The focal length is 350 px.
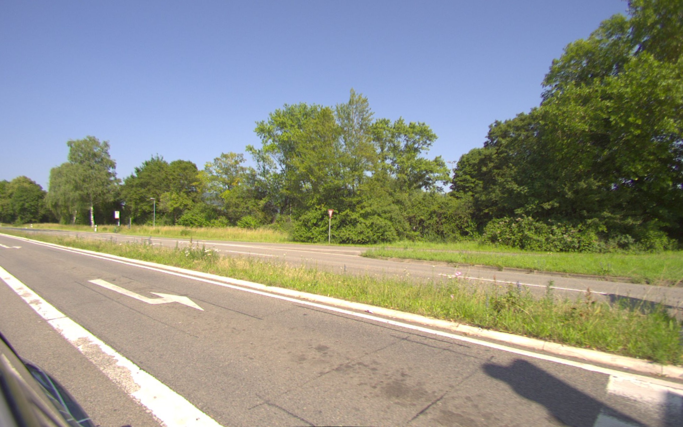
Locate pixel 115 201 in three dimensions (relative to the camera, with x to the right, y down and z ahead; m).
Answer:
(-44.18, -2.18, 70.91)

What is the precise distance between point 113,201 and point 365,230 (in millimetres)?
63736

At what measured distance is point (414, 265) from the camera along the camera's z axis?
13.9 metres

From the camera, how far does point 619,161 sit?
2272 centimetres

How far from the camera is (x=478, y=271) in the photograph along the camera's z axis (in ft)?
40.2

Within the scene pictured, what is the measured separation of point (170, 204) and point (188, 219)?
3.79 m

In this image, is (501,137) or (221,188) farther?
(221,188)

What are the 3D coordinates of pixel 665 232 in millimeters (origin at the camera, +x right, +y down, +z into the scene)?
(19022, 1136, 20530)

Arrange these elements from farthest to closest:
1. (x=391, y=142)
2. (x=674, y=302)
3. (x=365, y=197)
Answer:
(x=391, y=142) → (x=365, y=197) → (x=674, y=302)

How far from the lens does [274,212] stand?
190 feet

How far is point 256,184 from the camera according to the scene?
5201 cm

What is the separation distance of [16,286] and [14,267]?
4.85 m

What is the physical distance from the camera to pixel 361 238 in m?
26.9

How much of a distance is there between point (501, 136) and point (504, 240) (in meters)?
13.8

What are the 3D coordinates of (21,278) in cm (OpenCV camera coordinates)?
(-845, 172, 952)

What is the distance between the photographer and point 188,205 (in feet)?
207

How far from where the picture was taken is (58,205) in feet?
254

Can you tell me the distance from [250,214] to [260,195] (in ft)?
10.7

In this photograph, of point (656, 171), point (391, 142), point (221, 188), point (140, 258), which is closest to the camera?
point (140, 258)

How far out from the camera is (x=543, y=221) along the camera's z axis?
23908mm

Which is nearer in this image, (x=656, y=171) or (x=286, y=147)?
(x=656, y=171)

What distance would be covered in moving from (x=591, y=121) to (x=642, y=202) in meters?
7.29
